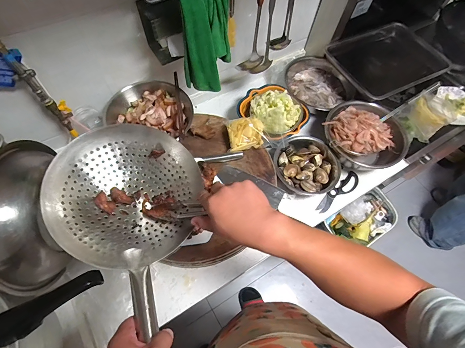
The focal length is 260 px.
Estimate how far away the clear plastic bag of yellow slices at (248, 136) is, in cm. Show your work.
Opposite edges: (229, 150), (270, 141)
Real size ≈ 12.5 cm
Size in the image = √((270 − 229)² + (150 − 141)²) = 42 px
Depth = focal length × real size ÷ size in the image = 260 × 12.5 ÷ 42 = 77.4 cm
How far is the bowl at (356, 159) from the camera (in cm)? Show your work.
Opposite edges: (325, 135), (406, 136)
Real size ≈ 25.9 cm
Size in the image = √((406 − 325)² + (136 − 135)²) = 81 px
Depth = focal length × real size ÷ size in the image = 260 × 25.9 ÷ 81 = 83.1 cm
